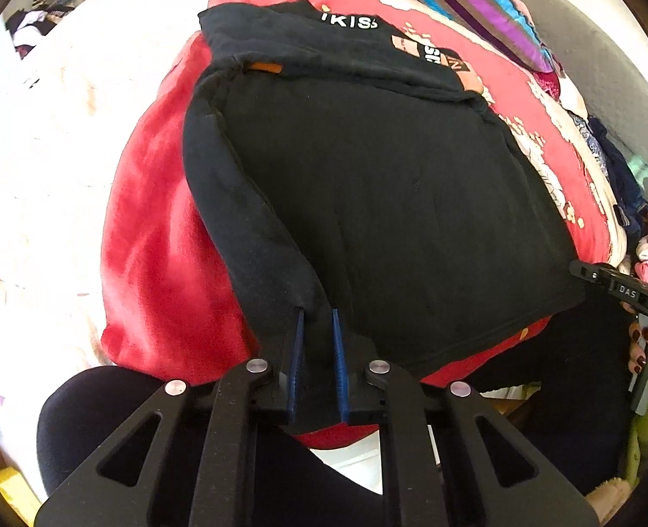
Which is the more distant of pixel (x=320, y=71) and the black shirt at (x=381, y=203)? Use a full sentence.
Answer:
Out of pixel (x=320, y=71) and the black shirt at (x=381, y=203), the one further from the camera is pixel (x=320, y=71).
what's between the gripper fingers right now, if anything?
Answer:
The blue-lined fingers are at part of the black garment, likely its sleeve, though a firm grip isn't clear.
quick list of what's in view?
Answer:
A black long-sleeved top with white lettering, red fabric, other colorful clothes, a white surface, someone's dark-clothed legs, a few fingers, and black gripper parts.
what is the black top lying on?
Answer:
It's lying on top of a red fabric item.
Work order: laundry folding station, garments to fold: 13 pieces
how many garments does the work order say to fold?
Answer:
The work order says 13 pieces.
